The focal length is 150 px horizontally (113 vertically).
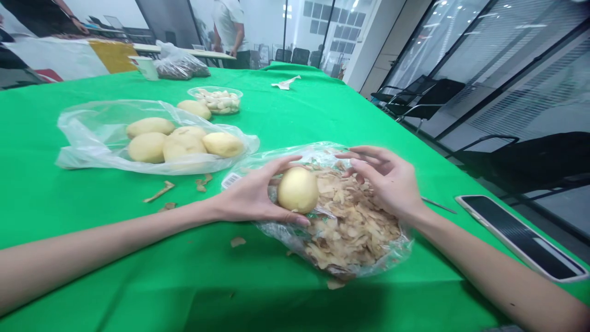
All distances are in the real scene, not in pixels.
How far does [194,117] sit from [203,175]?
17.2 cm

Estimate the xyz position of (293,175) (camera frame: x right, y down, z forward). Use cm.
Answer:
(-0.9, 1.8, 18.7)

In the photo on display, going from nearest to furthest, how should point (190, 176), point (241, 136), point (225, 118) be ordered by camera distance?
point (190, 176), point (241, 136), point (225, 118)

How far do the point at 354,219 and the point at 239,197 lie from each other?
163 mm

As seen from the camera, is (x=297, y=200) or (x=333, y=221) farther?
(x=333, y=221)

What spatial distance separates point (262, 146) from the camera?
0.335 meters

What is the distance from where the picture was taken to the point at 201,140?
0.254 meters

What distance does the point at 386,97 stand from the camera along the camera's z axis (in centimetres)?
227.8

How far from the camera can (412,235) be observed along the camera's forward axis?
0.197 metres

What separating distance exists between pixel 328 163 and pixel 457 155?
1716 millimetres

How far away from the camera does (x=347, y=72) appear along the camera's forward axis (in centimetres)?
391.5

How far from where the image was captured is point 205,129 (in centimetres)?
29.4

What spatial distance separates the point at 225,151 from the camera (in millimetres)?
253

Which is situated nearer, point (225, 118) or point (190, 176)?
point (190, 176)

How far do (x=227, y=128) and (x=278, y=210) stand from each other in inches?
9.28

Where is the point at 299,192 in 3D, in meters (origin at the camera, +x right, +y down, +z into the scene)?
(-0.001, 0.042, 0.167)

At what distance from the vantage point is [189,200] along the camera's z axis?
7.89 inches

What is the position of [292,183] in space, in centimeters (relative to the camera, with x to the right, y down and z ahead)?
(-1.0, 3.0, 17.5)

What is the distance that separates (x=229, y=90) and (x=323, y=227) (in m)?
0.551

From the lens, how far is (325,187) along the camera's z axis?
23.9 centimetres

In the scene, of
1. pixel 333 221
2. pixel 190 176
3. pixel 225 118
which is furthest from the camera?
pixel 225 118

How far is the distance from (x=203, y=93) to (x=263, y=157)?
0.368 metres
